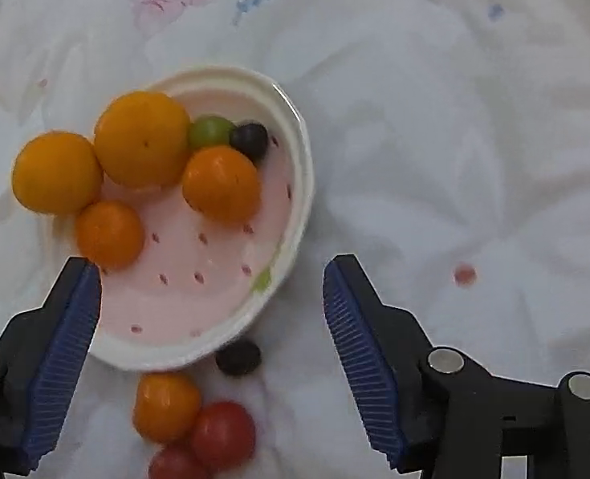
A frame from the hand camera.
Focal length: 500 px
Q: how far past the point at (449, 131) is the point at (309, 81), depth-wise
I need it in centimetres. Reply in plain English.
A: Approximately 4.3 centimeters.
Q: In this picture, how far from the camera is the point at (217, 256), in centimetres? Reply in plain English.
A: Somewhere near 28.9 centimeters.
Q: The point at (449, 131) from the point at (331, 183), distance, in centimetres? Reply in plain English.
A: Around 6.6 centimeters, point to point.
